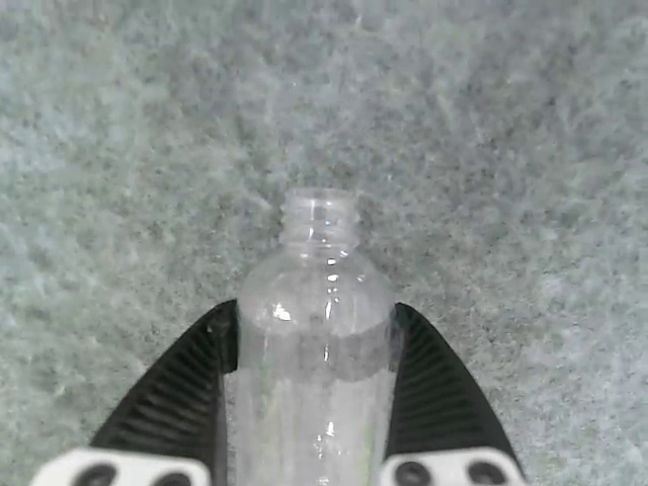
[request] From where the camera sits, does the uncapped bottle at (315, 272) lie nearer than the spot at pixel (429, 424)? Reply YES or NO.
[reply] NO
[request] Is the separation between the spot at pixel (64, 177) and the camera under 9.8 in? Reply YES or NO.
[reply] YES
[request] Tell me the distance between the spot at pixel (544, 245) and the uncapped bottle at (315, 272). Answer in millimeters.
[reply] Best guess: 69 mm.
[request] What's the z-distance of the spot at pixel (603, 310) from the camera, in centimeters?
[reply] 14.4 cm or so.
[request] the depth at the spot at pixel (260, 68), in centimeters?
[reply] The depth is 11.5 cm.
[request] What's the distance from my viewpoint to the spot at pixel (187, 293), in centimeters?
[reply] That's 13.5 cm.
